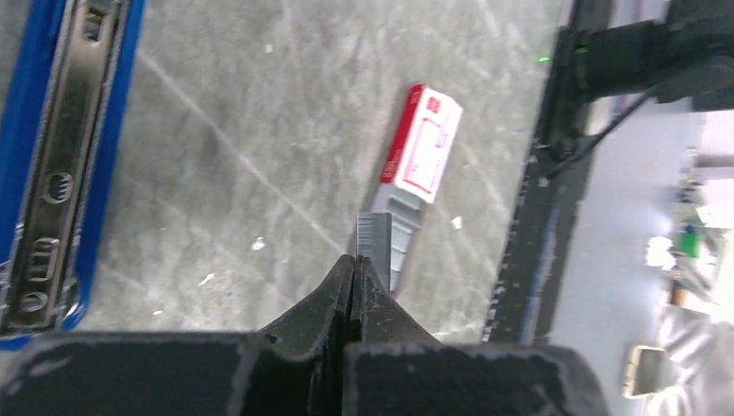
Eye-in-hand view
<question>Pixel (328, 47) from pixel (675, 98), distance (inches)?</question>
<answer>about 12.4 inches</answer>
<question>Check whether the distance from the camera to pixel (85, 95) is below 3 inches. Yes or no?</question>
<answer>no</answer>
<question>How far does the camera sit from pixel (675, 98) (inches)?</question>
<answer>about 13.7 inches</answer>
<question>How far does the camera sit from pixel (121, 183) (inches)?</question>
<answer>about 6.6 inches</answer>
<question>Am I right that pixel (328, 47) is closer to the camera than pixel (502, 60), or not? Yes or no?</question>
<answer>yes</answer>
